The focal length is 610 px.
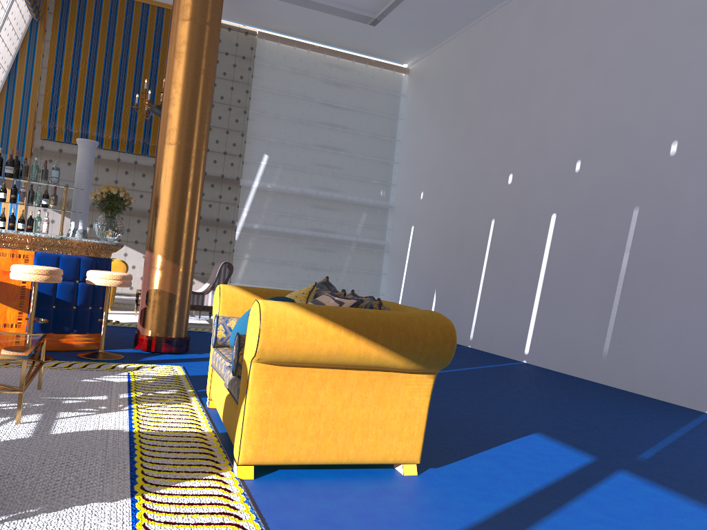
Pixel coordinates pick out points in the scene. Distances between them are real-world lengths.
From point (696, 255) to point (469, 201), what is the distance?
4.80m

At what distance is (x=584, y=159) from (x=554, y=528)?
6.42m

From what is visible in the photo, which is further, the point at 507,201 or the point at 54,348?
the point at 507,201

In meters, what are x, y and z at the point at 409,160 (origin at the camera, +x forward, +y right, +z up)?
(13.26, 0.93, 2.41)

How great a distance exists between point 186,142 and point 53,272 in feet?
6.14

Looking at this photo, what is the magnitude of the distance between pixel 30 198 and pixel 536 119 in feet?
22.8

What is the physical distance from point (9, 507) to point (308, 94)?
11.7 m

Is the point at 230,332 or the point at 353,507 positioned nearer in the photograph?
the point at 353,507

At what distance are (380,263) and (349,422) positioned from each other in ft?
35.3

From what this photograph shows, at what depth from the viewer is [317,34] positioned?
12621 mm

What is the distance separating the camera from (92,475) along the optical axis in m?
2.65

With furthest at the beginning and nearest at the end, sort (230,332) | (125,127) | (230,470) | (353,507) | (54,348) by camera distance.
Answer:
(125,127) > (54,348) > (230,332) > (230,470) > (353,507)

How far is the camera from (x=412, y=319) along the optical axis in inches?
117

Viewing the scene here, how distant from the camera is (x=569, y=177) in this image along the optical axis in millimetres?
8359

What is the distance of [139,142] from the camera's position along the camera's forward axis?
466 inches

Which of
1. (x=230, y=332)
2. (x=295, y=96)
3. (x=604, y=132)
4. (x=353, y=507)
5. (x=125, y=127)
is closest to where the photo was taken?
(x=353, y=507)

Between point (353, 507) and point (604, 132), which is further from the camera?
point (604, 132)

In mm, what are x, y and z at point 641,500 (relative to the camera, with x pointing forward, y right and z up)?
(3123, 1400, -1169)

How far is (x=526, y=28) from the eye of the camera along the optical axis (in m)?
9.67

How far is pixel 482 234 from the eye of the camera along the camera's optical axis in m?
10.2

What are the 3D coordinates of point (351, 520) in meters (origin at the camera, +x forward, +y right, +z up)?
(2.48, -0.06, -1.01)

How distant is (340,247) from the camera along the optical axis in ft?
43.8

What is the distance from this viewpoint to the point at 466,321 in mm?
10438
